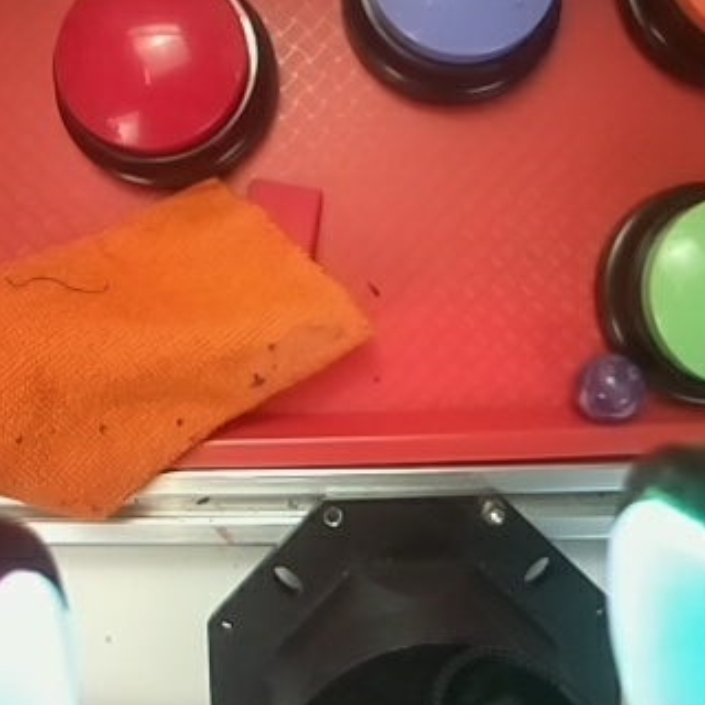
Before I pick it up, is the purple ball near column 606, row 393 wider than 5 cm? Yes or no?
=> no
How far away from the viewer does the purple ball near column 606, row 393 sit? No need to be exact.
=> roughly 27 cm
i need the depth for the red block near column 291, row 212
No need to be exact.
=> roughly 28 cm
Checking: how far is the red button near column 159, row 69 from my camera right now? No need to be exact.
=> roughly 26 cm
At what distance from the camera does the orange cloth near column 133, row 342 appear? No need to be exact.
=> roughly 26 cm
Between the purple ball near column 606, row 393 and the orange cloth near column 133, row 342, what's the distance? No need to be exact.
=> roughly 18 cm
